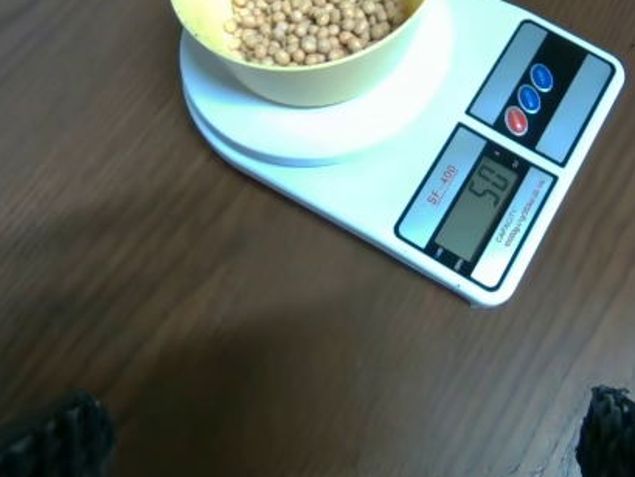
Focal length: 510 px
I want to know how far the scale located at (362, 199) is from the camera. 24.4 cm
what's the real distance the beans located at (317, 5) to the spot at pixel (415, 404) 19.9 cm
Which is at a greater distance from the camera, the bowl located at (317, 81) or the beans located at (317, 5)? the beans
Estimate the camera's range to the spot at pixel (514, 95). 25.1 cm
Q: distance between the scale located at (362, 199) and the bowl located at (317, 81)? 6.1 cm
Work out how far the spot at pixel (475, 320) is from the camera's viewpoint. 23.5 cm
